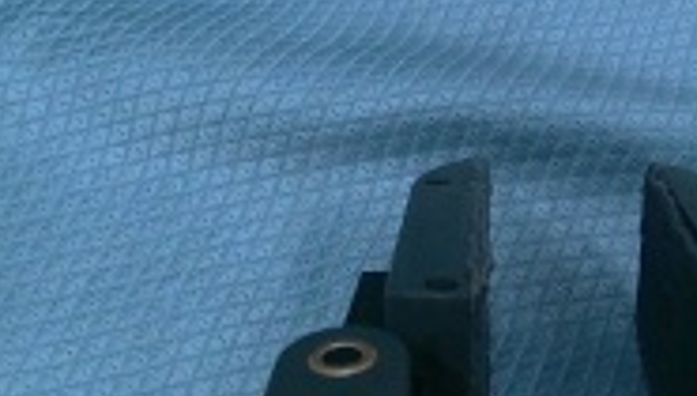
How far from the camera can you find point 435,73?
12.5cm

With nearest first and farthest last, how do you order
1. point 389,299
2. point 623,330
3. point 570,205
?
1. point 389,299
2. point 623,330
3. point 570,205

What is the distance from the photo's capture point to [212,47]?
0.130 m

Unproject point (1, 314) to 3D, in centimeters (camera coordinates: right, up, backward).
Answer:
(-4.4, -1.5, -11.6)

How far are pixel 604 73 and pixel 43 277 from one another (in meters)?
0.085

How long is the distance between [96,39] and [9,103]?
15 millimetres

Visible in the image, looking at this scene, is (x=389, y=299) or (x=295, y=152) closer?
(x=389, y=299)

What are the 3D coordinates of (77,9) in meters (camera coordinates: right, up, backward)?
(-0.041, 0.029, -0.135)

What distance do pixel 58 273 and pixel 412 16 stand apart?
0.063 metres

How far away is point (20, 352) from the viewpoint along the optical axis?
0.114 m

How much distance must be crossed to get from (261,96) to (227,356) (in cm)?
3.9

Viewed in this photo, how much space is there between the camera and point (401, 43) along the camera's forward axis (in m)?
0.128

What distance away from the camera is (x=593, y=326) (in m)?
0.093

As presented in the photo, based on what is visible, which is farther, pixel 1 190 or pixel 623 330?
pixel 1 190

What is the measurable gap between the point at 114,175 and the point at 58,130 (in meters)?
0.011

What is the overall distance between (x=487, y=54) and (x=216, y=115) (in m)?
0.041

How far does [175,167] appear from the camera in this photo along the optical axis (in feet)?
0.403

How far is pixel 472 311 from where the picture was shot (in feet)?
0.234

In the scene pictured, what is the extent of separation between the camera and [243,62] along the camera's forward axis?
5.05 inches

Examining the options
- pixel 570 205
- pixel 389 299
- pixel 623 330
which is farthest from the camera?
pixel 570 205

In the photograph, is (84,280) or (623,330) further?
(84,280)

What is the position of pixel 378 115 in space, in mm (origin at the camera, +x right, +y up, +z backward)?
(5, 12, -123)

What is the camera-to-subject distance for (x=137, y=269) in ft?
0.384
